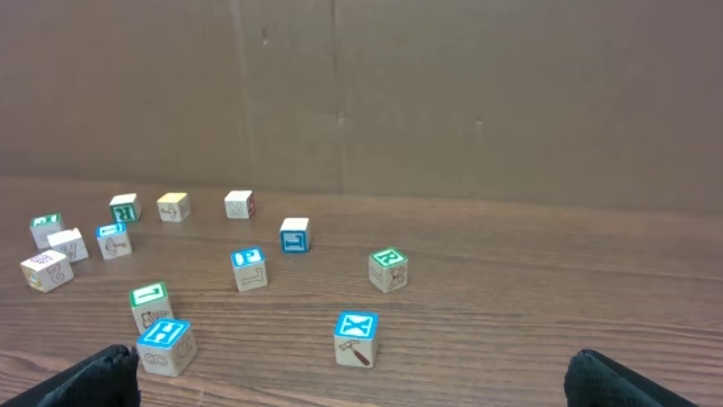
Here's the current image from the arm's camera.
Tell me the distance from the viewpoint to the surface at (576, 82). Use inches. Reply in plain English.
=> The distance from the camera to the surface at (576, 82) is 20.7in.
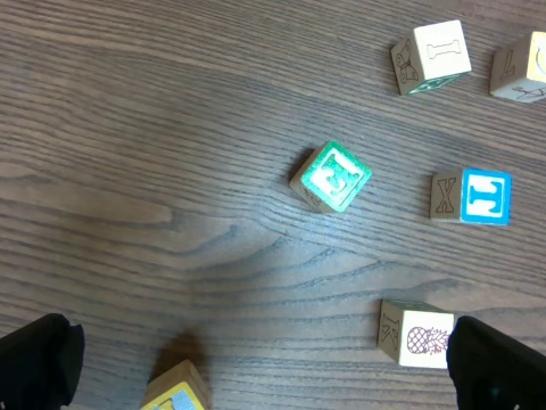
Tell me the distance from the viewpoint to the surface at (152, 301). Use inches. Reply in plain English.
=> The distance from the camera to the surface at (152, 301) is 8.4in.
